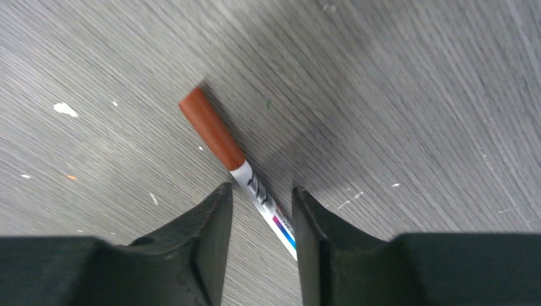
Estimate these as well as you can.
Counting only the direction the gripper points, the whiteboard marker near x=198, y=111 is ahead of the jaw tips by 0.5 inches.
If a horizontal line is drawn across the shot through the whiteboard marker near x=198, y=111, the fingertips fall below it.
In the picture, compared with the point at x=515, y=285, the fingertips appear higher.
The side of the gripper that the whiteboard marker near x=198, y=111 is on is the left.
